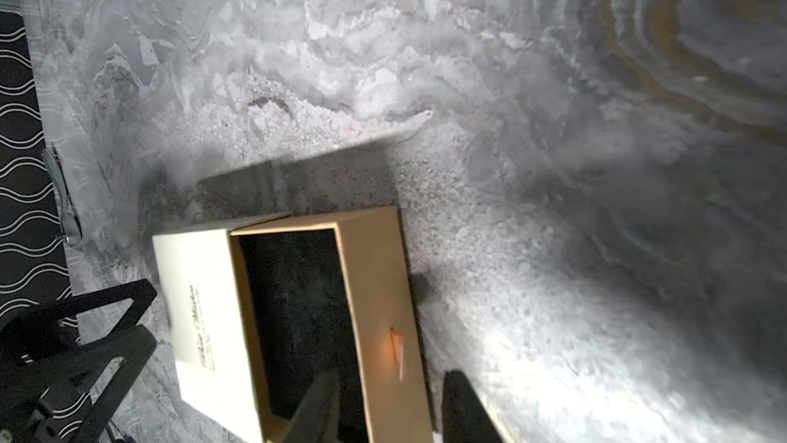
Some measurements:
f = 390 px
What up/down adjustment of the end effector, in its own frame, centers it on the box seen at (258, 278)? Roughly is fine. Shift 1in down.
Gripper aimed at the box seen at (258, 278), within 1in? No.
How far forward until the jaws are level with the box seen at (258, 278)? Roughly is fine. It's 3in.
